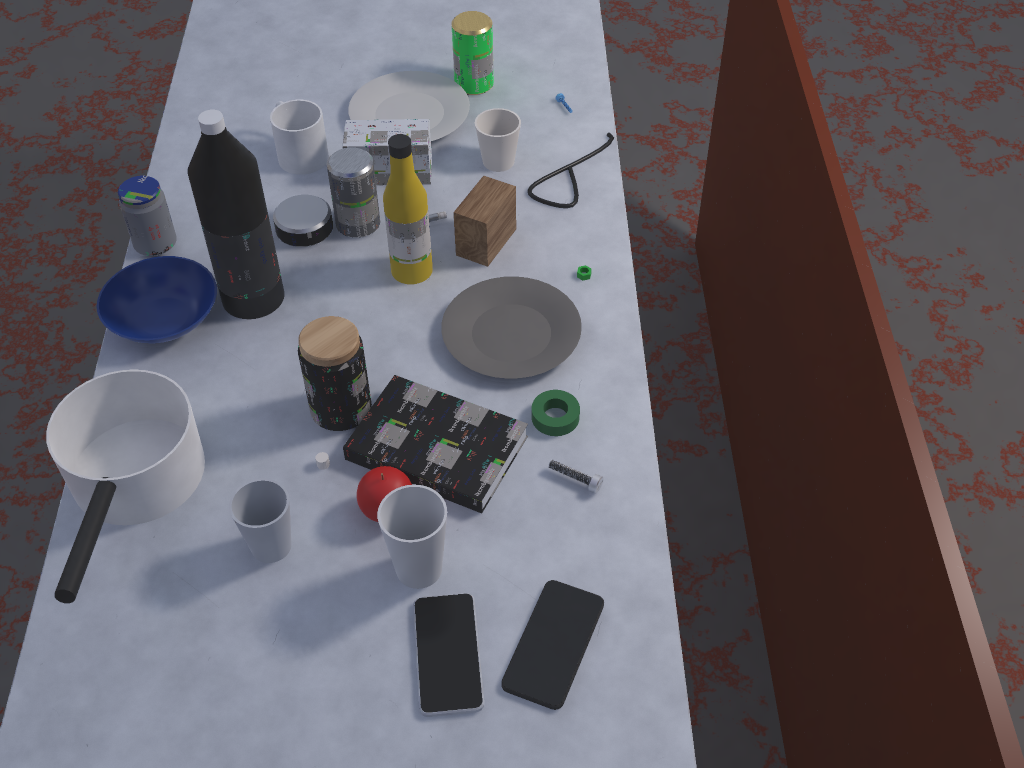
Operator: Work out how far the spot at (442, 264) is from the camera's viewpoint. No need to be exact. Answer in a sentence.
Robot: The camera is 1.8 m from the spot at (442, 264).
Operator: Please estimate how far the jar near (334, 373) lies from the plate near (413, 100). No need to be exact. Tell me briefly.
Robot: Somewhere around 0.7 m.
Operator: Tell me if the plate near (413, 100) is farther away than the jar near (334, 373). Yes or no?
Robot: yes
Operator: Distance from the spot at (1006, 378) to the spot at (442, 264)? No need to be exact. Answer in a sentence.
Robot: It's about 1.4 m.
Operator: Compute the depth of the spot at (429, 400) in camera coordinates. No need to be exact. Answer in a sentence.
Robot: That's 1.6 m.
